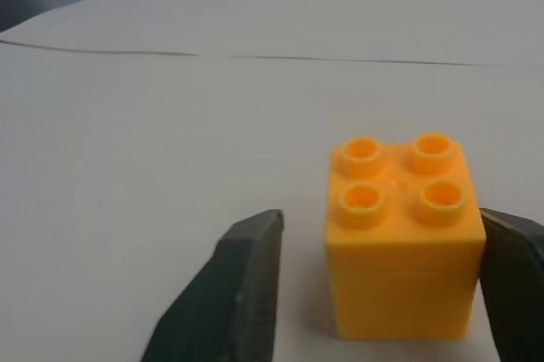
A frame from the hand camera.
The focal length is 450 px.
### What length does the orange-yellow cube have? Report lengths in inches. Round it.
Along its longest axis, the orange-yellow cube measures 2 in.

